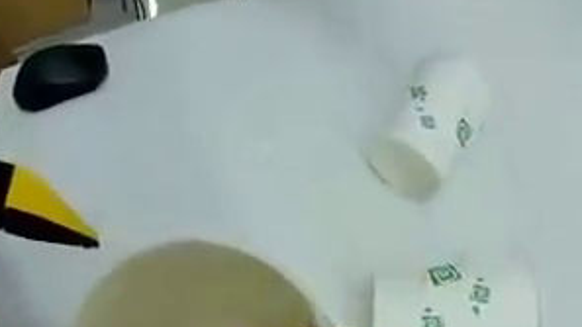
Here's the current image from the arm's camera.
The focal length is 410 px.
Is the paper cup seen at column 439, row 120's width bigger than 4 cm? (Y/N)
Y
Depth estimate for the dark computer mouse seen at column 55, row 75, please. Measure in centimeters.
31.4 cm
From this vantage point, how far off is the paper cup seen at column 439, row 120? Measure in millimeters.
257 mm
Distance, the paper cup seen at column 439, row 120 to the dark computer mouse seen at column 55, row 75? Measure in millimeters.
321 mm
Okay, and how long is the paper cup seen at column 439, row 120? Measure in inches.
4.1 in
